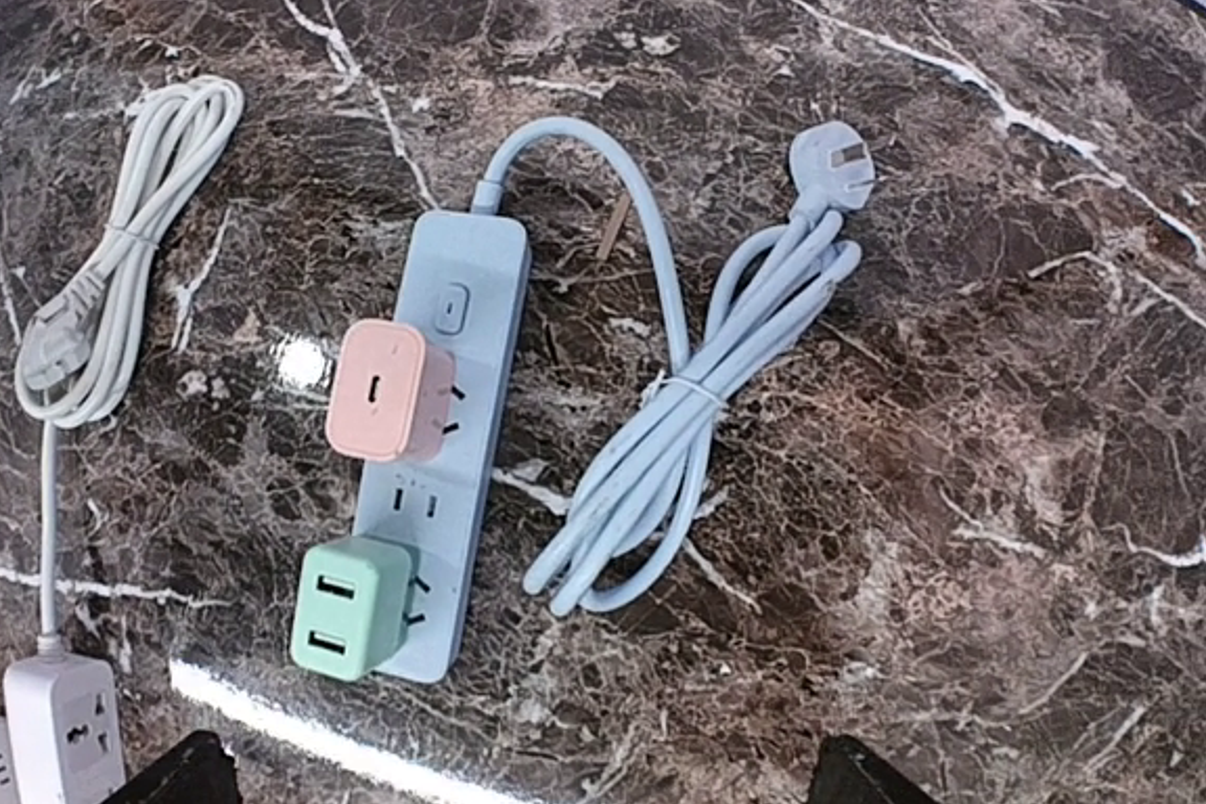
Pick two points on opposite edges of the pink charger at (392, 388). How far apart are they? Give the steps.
True size: about 4.2 cm
Edge pixels: (378, 462), (406, 324)
Size in the image = sqrt((406 - 378)^2 + (462 - 324)^2) = 141 px
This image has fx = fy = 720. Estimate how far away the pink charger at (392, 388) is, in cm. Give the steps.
Depth = focal length * true size / size in the image = 720 * 4.2 / 141 = 21.4 cm
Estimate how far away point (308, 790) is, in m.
0.277
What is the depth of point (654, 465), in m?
0.230
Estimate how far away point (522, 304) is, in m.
0.267
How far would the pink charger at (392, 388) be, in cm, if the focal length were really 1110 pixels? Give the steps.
Depth = focal length * true size / size in the image = 1110 * 4.2 / 141 = 33.1 cm
